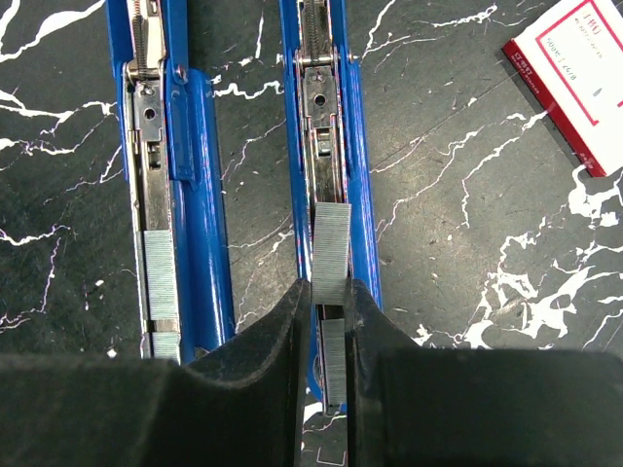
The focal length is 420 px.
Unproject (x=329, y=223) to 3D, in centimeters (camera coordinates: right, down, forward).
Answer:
(0.7, -0.4, 14.6)

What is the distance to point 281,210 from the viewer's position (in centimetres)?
18.9

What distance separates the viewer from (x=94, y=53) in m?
0.19

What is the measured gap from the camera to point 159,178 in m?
0.17

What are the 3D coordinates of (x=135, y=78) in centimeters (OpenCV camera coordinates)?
(-6.6, -5.8, 16.5)

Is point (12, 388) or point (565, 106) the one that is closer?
point (12, 388)

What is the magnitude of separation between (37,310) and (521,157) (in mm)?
231

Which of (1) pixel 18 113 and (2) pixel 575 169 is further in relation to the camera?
(1) pixel 18 113

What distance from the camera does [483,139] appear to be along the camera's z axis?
6.90 inches

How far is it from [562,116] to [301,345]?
0.463 feet

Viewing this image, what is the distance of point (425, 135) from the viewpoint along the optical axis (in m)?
0.18

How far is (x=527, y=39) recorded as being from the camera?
6.23 inches

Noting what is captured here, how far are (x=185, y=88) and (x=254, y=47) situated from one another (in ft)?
0.11

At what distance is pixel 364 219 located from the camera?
17.4 cm

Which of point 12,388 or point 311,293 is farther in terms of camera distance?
point 311,293

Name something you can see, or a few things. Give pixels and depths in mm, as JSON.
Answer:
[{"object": "strip", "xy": [161, 282], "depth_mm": 170}]

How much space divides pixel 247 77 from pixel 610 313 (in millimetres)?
191

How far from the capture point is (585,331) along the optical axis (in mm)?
177
